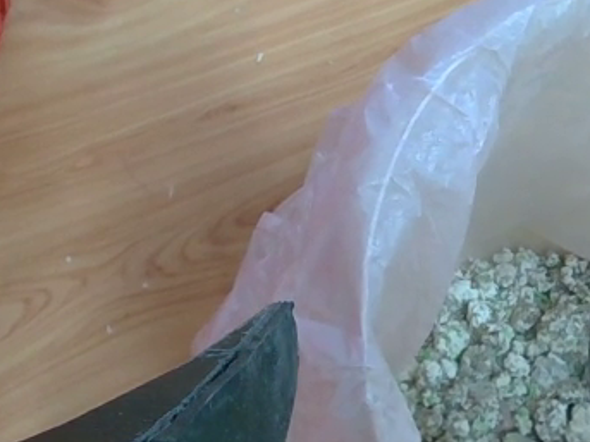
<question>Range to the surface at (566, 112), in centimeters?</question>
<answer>30.0</answer>
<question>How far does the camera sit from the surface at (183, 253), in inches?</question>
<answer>17.2</answer>
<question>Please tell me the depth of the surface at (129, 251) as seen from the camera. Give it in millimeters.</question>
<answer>432</answer>
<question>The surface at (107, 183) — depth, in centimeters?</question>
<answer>44.2</answer>
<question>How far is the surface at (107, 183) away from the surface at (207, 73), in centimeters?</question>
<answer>8.9</answer>
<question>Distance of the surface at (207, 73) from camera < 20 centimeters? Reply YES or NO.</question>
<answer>NO.</answer>
